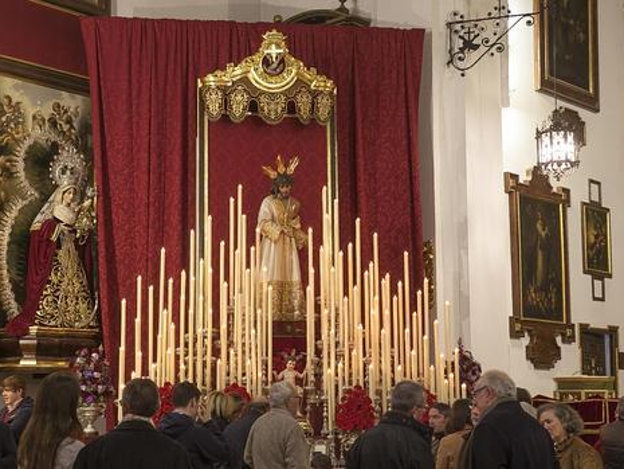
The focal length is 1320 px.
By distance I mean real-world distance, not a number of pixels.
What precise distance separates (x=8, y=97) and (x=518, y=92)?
25.8 feet

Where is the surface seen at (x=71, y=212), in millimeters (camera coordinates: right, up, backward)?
(-2925, 261, -16029)

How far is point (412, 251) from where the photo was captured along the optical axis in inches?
671

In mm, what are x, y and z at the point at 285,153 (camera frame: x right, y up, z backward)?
(-347, 1041, -17090)

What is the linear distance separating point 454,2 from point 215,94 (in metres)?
3.71

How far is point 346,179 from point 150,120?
269 centimetres

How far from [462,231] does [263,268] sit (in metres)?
4.20

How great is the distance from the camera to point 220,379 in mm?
13185

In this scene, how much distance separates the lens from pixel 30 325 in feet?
50.2

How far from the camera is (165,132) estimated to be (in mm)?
16648

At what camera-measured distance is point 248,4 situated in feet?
61.7

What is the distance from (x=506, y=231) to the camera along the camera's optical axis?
18.5m

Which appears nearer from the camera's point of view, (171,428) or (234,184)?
(171,428)

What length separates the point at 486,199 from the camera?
18.0m

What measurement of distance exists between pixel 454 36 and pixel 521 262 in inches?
143

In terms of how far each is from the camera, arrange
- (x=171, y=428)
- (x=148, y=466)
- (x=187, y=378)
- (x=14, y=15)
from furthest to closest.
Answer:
(x=14, y=15) → (x=187, y=378) → (x=171, y=428) → (x=148, y=466)

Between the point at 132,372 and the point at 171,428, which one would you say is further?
the point at 132,372

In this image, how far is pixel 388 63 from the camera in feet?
57.1

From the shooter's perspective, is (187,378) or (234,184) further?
(234,184)

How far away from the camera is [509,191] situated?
62.3 feet

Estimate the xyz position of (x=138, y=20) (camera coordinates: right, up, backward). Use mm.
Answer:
(-2192, 2702, -16687)

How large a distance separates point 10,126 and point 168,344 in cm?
380

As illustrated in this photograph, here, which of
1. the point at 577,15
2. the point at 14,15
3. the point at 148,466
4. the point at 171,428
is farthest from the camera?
the point at 577,15
